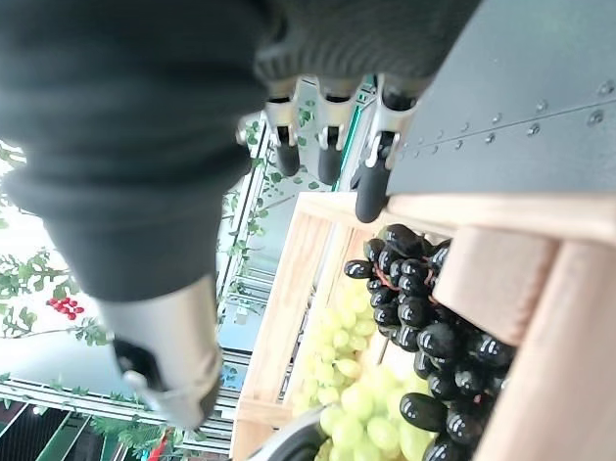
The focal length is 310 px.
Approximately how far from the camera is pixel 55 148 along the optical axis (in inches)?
1.91

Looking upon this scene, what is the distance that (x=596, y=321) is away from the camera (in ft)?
0.17

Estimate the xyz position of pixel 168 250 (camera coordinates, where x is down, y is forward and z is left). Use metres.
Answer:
(0.004, 0.061, 0.028)

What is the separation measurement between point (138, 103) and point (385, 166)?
0.12m

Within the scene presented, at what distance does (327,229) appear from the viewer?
439 millimetres

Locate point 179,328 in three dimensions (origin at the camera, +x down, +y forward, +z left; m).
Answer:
(0.023, 0.070, 0.030)

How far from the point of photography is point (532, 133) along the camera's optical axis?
251 millimetres

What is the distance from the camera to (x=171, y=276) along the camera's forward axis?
0.209 feet

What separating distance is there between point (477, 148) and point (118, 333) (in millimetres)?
338

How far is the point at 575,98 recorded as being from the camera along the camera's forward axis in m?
0.22

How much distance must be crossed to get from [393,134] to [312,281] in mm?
333

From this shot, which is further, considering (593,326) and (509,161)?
(509,161)

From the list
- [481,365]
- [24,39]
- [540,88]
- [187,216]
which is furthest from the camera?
[540,88]

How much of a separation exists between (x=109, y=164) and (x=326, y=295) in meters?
0.42

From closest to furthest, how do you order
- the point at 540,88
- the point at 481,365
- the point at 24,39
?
the point at 24,39
the point at 481,365
the point at 540,88

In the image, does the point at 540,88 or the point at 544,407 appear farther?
the point at 540,88

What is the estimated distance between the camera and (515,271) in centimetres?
6.4

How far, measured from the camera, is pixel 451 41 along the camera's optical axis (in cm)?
7.6

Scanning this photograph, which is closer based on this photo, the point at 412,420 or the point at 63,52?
the point at 63,52

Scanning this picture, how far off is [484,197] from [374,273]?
18.4cm

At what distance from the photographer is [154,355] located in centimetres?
7.2

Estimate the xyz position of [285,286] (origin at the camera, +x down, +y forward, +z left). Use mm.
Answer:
(80, 439, 32)
